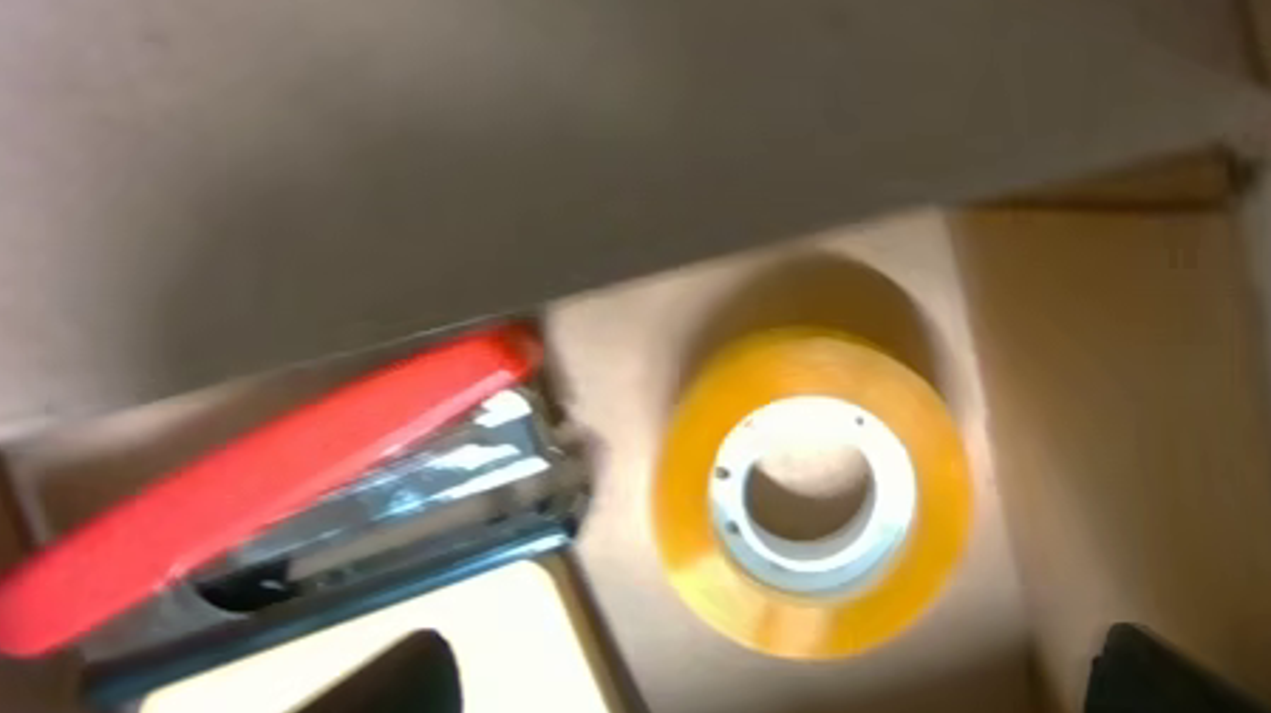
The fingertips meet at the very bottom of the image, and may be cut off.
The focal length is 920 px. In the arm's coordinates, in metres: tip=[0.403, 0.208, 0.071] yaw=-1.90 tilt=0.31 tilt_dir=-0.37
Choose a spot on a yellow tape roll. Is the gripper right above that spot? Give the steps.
Yellow tape roll: pixel (799, 601)
Where the gripper would land: (757, 511)
Offset right in the image ≈ 0.008 m
Offset up in the image ≈ -0.016 m
Image right, in the arm's axes = (cos(yaw), sin(yaw)) = (cos(-1.90), sin(-1.90)) = (-0.323, -0.946)
Image up, in the arm's axes = (-sin(yaw), cos(yaw)) = (0.946, -0.323)
Move = offset right × image right + offset up × image up = 0.008 × (-0.323, -0.946) + (-0.016) × (0.946, -0.323) = (-0.018, -0.002) m
Target = tip + move = (0.403, 0.208) + (-0.018, -0.002) = (0.385, 0.206) m
Distance to move = √((-0.018)² + (-0.002)²) = 0.018 m
Lined up (within 0.02 m)? 0.018 < 0.02, so yes
